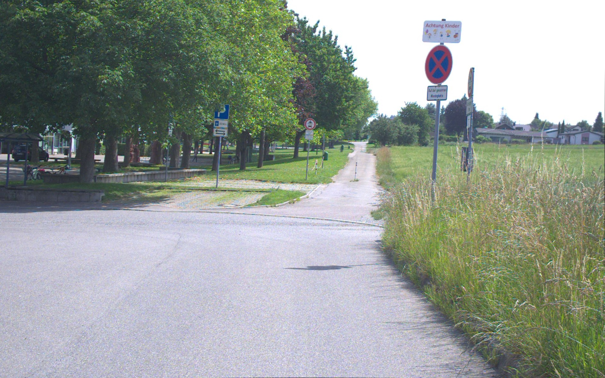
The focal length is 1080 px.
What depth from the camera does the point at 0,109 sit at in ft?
120

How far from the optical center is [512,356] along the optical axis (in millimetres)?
7589

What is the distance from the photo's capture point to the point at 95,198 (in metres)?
38.1

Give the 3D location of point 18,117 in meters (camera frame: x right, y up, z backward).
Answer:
(-11.11, 2.67, -42.58)

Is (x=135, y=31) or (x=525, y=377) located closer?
(x=525, y=377)

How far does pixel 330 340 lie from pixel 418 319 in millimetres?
1491

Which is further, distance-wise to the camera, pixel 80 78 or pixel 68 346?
pixel 80 78

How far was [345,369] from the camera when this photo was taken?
8008mm

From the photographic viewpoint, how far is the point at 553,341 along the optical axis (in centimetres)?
668

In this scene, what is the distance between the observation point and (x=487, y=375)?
7743 millimetres

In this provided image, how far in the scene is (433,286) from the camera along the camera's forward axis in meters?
12.4

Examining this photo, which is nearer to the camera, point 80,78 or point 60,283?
point 60,283

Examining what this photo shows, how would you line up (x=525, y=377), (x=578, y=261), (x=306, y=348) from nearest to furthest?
(x=525, y=377), (x=578, y=261), (x=306, y=348)

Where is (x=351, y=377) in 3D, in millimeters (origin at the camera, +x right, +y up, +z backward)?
(368, -1367, -7729)

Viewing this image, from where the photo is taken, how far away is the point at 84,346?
29.5 ft

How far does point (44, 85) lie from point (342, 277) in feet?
82.1

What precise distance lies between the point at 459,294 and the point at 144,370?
3682 millimetres

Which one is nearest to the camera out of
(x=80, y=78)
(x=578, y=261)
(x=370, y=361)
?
(x=578, y=261)

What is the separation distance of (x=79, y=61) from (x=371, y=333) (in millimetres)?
27169

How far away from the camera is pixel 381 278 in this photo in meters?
14.0

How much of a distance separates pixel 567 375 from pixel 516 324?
1843 mm

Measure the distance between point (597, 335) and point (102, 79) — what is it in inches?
1269

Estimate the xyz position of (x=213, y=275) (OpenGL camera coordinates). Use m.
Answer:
(-1.17, -1.20, -14.41)
